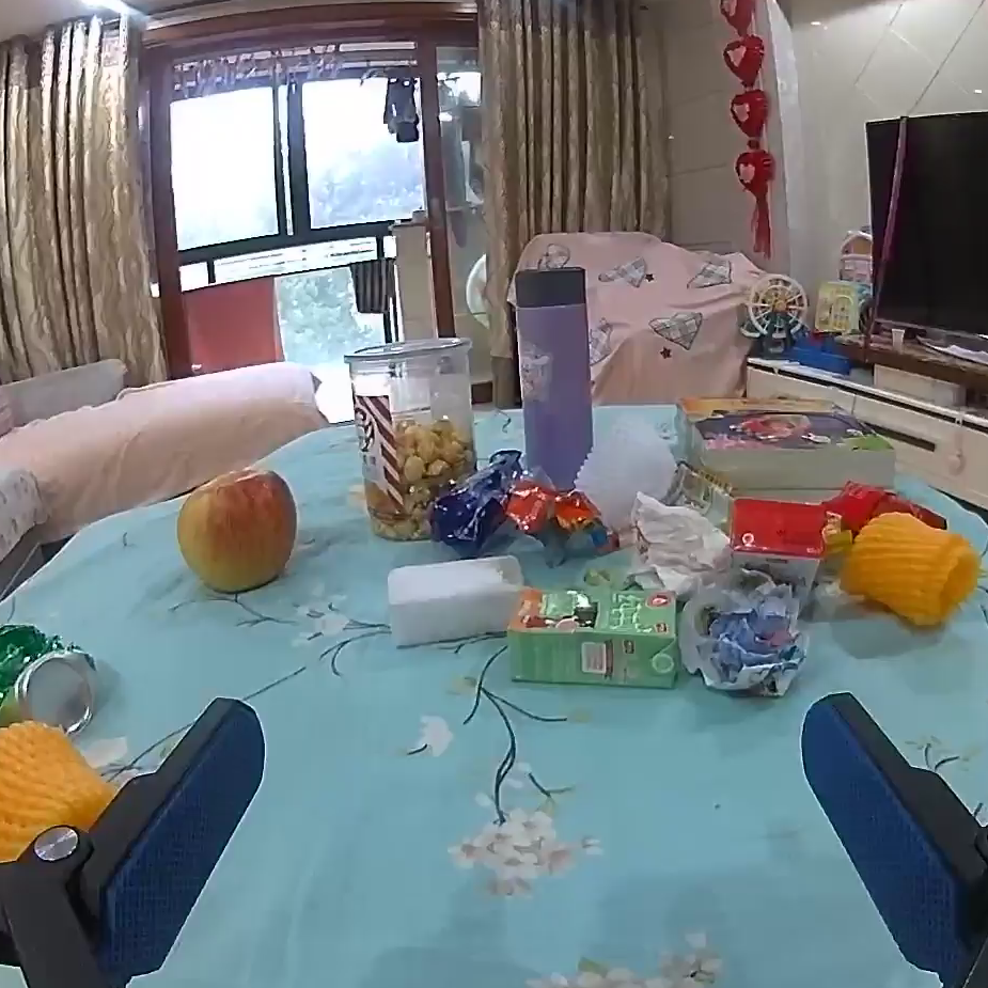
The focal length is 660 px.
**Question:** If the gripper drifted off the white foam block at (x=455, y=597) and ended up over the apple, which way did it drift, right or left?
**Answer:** Left

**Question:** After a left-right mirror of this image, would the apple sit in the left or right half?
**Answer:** Right

